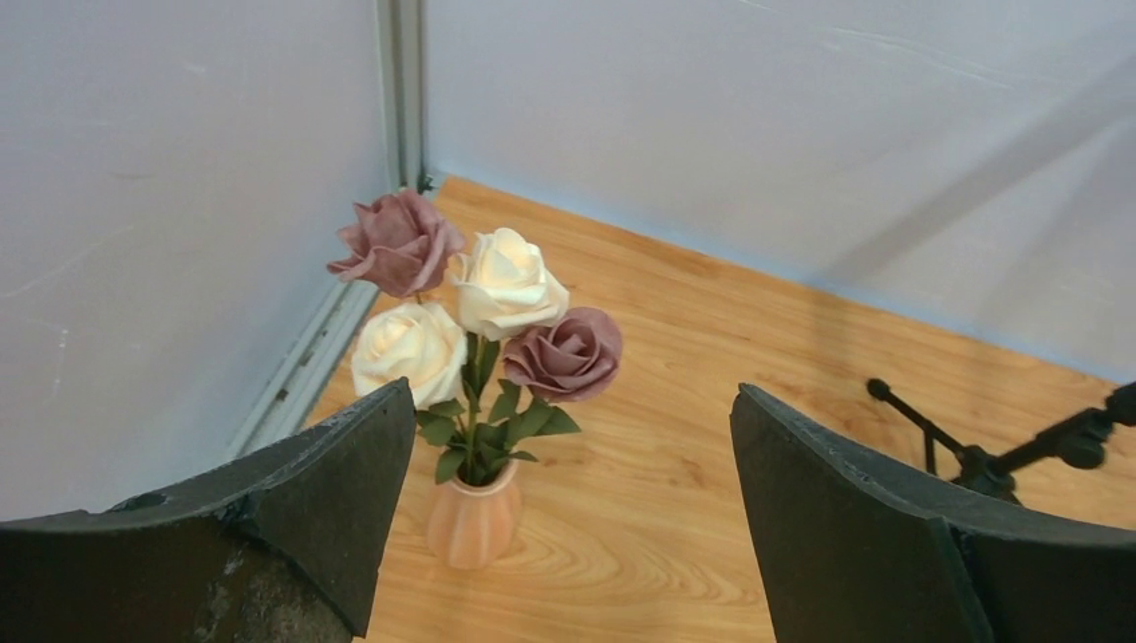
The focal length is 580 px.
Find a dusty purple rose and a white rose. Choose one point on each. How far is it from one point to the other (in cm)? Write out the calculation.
Dusty purple rose: pixel (561, 358), depth ≈ 22.6 cm
White rose: pixel (511, 294), depth ≈ 22.7 cm
Gap in the image plane ≈ 3.2 cm
Depth gap = 22.7 − 22.6 = 0.1 cm
Distance = √(gap in the image plane² + depth gap²) = √(3.2² + 0.1²) = 3.2 cm
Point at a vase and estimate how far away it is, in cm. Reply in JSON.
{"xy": [474, 512], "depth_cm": 29.4}
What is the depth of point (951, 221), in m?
0.515
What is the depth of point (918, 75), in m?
0.429
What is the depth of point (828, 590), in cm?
9.3
